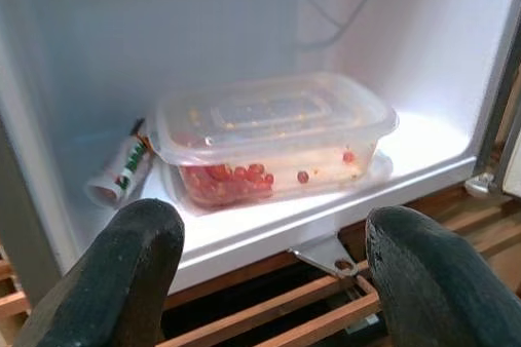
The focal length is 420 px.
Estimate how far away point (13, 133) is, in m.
0.216
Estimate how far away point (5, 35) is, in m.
0.197
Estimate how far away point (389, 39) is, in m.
0.440
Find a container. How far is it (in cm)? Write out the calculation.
Position in the image: (293, 135)
Opposite edges: (158, 154), (396, 121)
Span in pixels = sqrt((396 - 158)^2 + (154 - 121)^2) = 240 px
Actual span ≈ 19.6 cm
Depth = focal length * actual span / span in pixels = 420 * 19.6 / 240 = 34.3 cm
